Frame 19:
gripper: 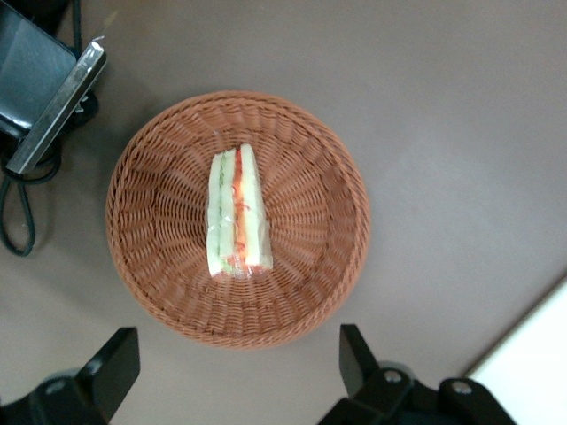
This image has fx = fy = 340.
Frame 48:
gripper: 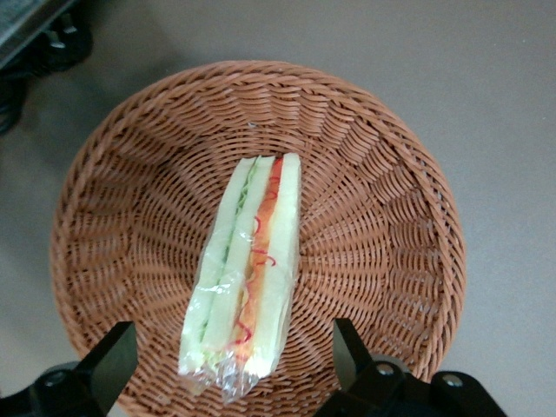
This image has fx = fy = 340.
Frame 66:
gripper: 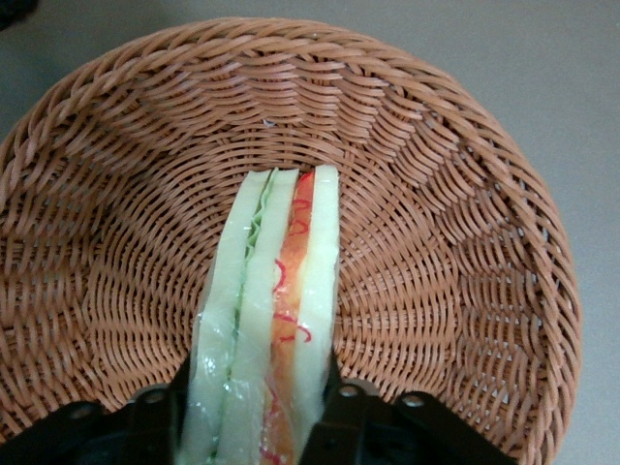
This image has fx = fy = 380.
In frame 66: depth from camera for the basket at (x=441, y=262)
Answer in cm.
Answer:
20.4 cm
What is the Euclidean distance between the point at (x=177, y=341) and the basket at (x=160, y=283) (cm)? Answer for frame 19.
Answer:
10.2 cm
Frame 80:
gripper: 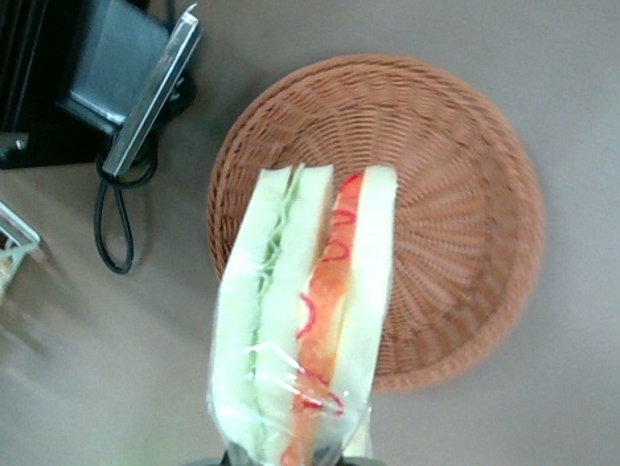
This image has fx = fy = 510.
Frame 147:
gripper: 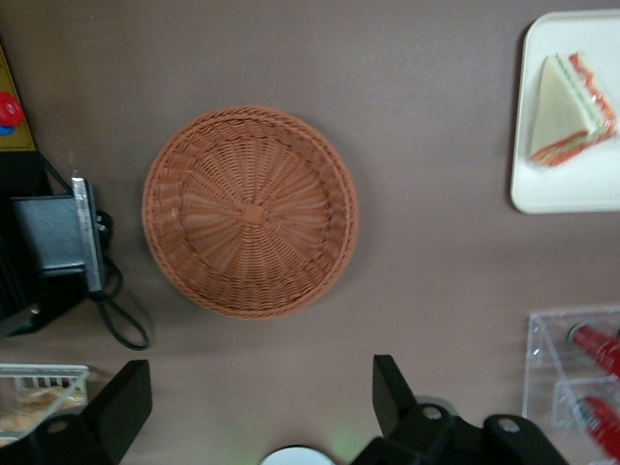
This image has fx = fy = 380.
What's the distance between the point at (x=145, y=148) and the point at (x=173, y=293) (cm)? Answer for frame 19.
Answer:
17.7 cm
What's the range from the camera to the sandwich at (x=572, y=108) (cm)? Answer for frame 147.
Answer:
46.5 cm
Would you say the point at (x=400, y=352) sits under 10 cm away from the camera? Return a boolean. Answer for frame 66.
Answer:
False
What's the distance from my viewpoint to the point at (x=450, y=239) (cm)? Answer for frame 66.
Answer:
19.9 cm
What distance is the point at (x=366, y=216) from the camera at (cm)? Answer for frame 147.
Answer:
56.9 cm
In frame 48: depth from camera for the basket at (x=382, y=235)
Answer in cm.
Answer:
26.4 cm
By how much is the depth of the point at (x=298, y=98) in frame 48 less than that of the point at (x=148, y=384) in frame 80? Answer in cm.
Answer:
38.5 cm
